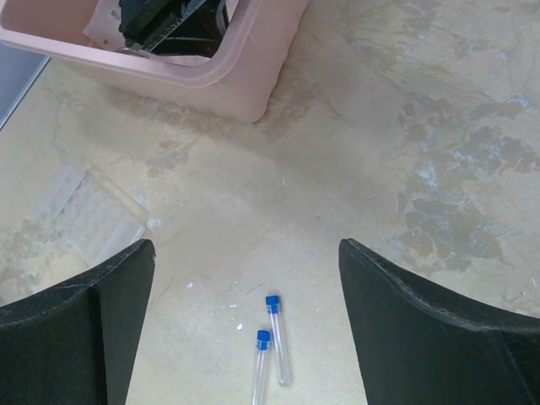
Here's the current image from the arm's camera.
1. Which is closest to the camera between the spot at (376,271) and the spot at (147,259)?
spot at (376,271)
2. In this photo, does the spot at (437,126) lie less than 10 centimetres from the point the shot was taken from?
nope
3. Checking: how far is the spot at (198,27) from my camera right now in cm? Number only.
27.0
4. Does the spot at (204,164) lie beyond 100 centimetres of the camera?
nope
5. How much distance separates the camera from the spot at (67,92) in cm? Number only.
51.1
